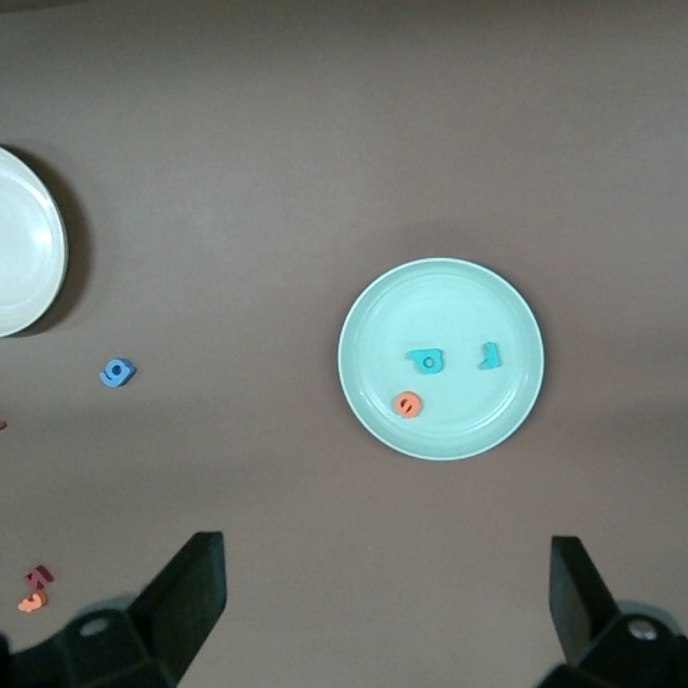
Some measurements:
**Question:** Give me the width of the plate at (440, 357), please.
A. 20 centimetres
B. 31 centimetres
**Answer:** A.

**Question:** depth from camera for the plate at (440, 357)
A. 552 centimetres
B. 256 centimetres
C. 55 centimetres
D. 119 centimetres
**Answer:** C.

